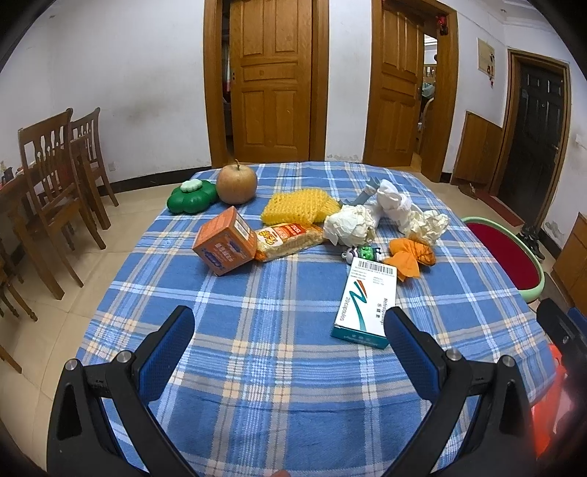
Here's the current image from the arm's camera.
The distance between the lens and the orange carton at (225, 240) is 205 millimeters.
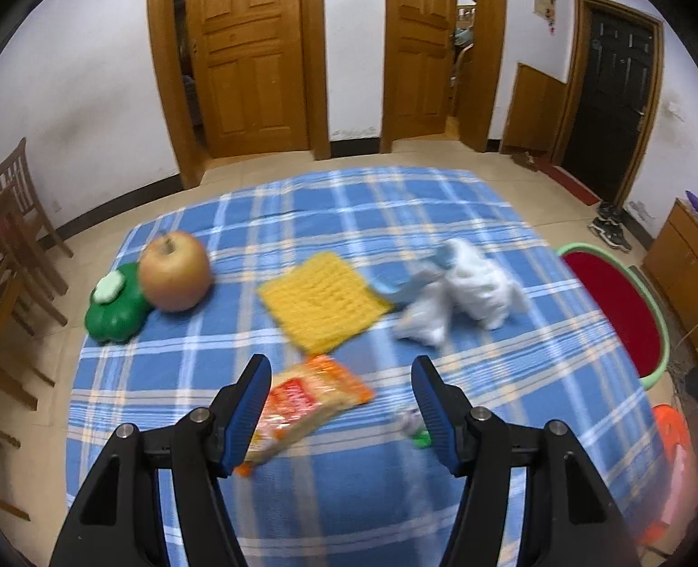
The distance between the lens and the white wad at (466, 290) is 161 millimeters.
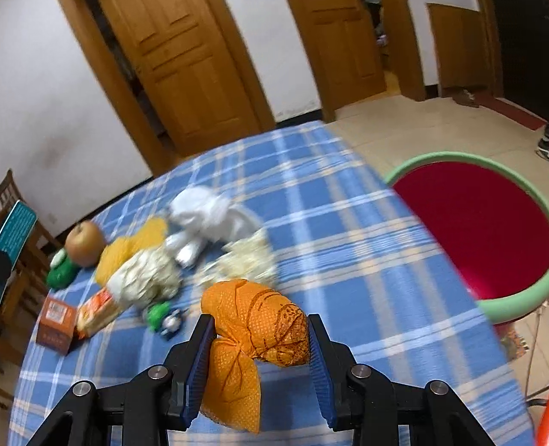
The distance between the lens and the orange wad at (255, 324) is 103 millimeters.
